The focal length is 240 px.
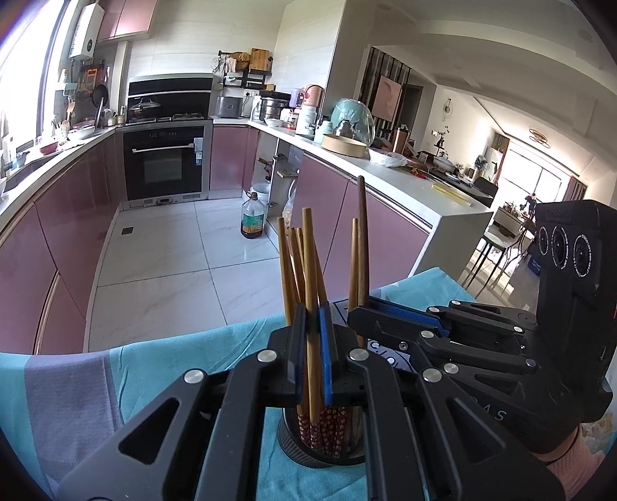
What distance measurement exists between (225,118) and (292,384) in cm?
228.6

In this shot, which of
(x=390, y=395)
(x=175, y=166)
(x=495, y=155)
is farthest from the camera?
(x=495, y=155)

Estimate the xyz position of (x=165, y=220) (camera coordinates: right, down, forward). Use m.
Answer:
(-1.225, -0.239, 1.710)

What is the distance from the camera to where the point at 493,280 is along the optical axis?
2371 mm

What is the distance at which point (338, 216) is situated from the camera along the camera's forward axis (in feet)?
3.353

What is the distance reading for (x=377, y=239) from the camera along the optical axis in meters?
0.831

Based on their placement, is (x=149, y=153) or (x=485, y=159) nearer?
(x=149, y=153)

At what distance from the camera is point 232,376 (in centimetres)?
7.0

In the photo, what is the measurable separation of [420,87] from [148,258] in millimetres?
4730

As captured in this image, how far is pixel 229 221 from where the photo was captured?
1888 mm

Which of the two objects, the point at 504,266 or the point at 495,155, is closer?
the point at 504,266

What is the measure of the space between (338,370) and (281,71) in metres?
2.588

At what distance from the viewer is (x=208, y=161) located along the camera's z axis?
1.920 m

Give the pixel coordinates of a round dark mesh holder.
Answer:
(324, 443)

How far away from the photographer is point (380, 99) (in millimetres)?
2944

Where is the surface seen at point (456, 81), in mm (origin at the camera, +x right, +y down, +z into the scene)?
(2559, -2962, 2813)

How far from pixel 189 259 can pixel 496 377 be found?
1607 mm

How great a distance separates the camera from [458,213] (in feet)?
2.211
